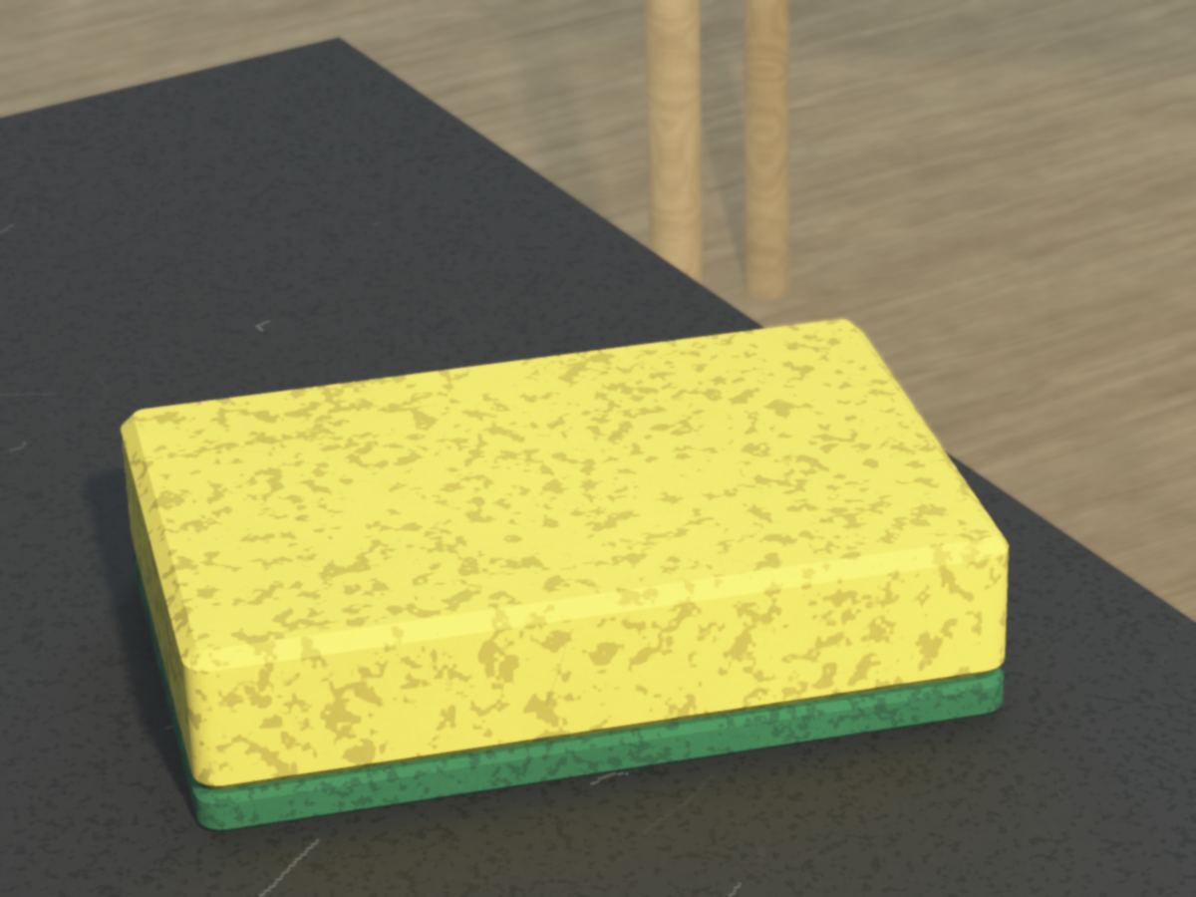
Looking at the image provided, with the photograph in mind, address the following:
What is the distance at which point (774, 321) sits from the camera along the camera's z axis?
230.1cm

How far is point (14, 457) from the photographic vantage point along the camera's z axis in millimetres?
577

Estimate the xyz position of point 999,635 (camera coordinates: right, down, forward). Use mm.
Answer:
(55, 26, 498)

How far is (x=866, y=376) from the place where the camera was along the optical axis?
0.535m

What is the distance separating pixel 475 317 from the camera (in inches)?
24.32

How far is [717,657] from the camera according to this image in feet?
1.600

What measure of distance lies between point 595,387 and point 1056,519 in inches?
61.38

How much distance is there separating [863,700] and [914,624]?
1.3 centimetres

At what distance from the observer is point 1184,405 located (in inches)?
86.16

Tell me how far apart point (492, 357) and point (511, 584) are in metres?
0.125

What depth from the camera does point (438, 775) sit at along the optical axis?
19.13 inches

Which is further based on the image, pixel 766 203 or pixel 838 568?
pixel 766 203

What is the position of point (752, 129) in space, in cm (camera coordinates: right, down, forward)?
(9.7, -20.1, 227.7)

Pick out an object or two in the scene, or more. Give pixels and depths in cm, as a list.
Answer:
- sponge (554, 571): 48.7 cm

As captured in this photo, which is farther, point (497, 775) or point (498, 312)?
point (498, 312)

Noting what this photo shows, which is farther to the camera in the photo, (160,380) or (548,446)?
(160,380)

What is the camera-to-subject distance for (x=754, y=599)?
1.591 feet

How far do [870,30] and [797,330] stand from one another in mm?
2209
